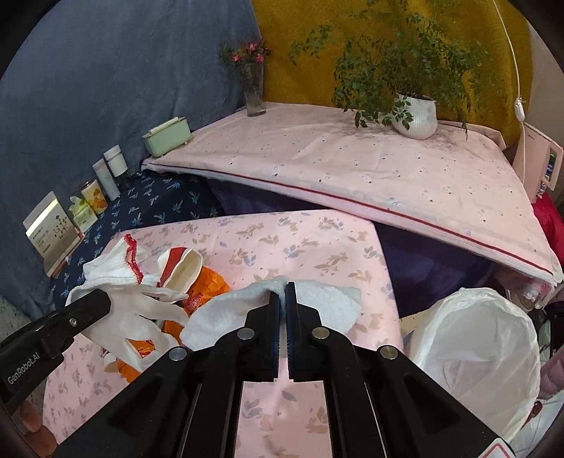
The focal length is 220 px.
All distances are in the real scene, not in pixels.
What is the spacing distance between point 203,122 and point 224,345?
3.894ft

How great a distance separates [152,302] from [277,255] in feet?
0.744

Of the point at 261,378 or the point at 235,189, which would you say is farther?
the point at 235,189

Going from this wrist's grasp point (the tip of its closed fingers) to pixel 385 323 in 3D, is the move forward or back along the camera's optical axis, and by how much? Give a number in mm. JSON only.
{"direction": "forward", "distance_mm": 106}

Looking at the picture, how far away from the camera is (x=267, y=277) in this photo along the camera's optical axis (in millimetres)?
322

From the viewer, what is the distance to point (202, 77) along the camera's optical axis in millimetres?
816

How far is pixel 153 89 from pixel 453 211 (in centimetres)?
114.3

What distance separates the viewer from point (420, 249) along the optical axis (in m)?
0.534

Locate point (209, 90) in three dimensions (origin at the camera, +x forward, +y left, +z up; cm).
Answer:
(89.7, 38.1, 75.5)

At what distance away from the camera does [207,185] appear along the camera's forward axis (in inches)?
31.27

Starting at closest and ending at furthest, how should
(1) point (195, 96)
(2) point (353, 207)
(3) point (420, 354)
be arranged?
(3) point (420, 354)
(2) point (353, 207)
(1) point (195, 96)

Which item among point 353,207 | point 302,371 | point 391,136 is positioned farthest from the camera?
point 391,136

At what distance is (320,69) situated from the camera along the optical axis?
77.6 cm

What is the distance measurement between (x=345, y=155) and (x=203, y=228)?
14.60 inches

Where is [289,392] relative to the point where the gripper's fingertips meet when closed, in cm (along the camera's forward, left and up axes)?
(6.9, -0.6, -13.7)

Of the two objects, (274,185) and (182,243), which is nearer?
(182,243)

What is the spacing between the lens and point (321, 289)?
0.132m

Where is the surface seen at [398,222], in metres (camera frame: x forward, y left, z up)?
(0.341, -0.199, 0.026)

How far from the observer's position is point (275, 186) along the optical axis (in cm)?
45.8

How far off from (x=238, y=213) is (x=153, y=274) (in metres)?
0.544

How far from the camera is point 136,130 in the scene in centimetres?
72.5

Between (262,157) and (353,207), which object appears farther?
(262,157)

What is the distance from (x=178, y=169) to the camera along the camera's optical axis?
65.8 centimetres

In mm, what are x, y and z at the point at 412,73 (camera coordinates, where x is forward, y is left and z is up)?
(455, -412, 523)

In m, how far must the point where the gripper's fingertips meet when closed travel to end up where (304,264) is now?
0.202

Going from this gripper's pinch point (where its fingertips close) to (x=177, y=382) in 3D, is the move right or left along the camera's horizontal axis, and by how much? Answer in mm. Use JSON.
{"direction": "left", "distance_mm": 34}

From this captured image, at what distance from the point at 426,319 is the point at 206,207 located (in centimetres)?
80.6
